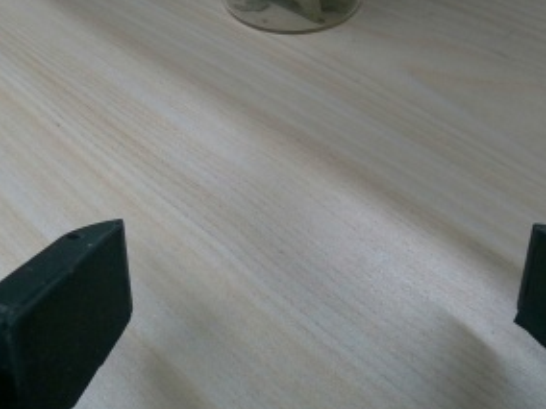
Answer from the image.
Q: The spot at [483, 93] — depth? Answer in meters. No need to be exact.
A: 0.15 meters.
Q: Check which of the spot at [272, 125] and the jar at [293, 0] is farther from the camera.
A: The jar at [293, 0].
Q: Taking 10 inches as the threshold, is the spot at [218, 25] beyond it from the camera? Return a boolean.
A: False
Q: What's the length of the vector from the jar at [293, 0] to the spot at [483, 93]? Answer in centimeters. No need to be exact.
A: 9 centimeters.
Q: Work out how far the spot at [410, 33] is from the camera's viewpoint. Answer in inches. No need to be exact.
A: 7 inches.
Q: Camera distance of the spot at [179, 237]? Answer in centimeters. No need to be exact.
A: 12 centimeters.
